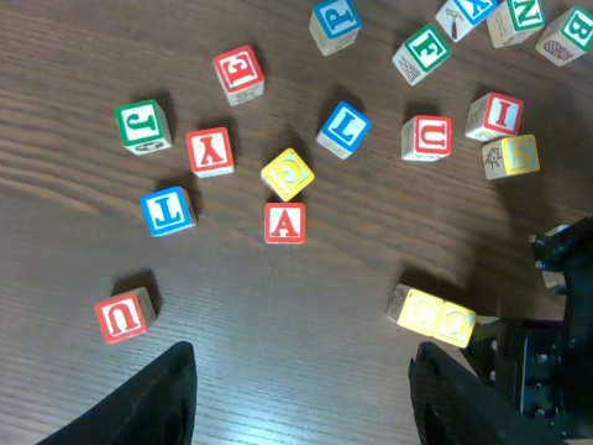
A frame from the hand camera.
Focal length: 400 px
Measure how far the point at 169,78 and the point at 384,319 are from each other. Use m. approx. 0.27 m
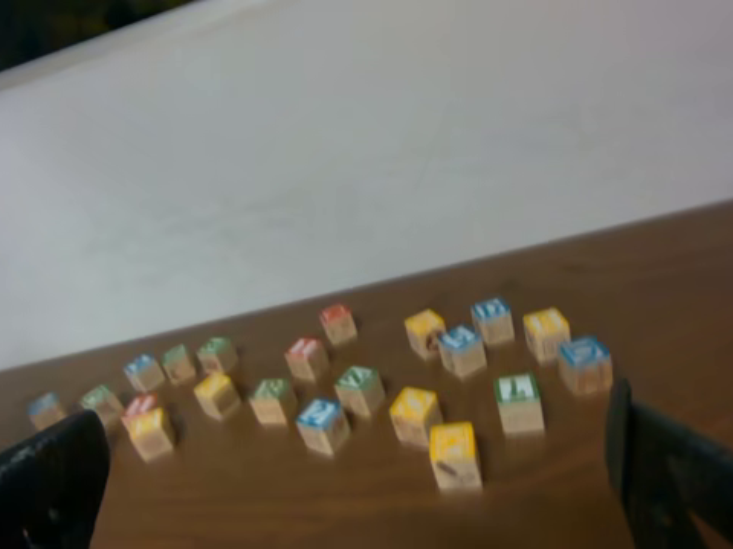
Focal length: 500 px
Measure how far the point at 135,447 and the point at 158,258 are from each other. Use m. approx. 0.26 m
